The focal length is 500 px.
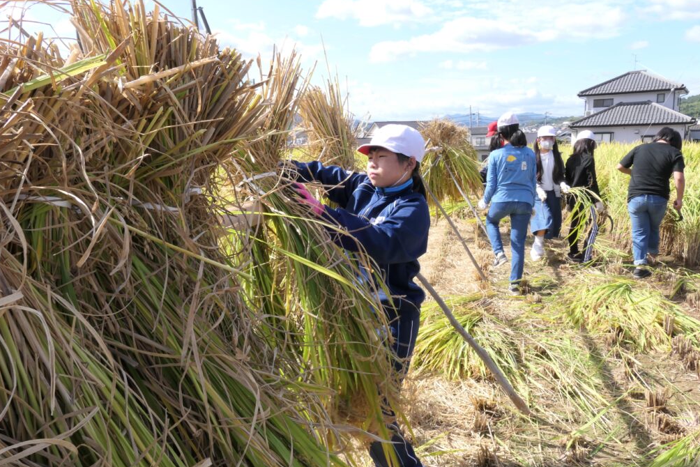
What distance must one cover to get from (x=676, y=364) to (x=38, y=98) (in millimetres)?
3764

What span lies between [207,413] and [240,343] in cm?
24

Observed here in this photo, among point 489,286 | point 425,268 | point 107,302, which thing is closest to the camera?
point 107,302

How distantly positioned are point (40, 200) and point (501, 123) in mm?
4390

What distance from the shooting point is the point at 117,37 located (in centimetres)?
97

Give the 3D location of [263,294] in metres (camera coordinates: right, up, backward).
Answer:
(-0.27, -0.19, -1.59)

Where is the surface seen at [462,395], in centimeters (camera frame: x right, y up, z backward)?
(67, -96, -293)

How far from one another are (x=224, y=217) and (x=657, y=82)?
45642 millimetres

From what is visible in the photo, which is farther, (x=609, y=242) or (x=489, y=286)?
(x=609, y=242)

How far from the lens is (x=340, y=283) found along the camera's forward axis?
4.95ft

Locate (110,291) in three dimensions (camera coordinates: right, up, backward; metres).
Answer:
(-0.45, -0.11, -0.94)

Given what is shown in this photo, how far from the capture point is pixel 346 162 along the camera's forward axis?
266cm

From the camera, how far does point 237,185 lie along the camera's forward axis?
1.25m

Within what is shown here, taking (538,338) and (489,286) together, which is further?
(489,286)

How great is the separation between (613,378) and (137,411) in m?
3.11

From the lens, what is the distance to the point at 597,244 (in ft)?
18.5

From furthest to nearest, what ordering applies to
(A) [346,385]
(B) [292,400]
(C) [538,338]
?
(C) [538,338] > (A) [346,385] > (B) [292,400]

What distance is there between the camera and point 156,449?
838mm

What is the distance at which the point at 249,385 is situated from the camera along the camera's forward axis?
37.8 inches

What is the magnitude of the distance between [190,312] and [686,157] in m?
9.61

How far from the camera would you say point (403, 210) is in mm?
1846

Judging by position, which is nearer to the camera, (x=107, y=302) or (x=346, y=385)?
(x=107, y=302)

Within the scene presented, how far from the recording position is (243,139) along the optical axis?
3.72 feet
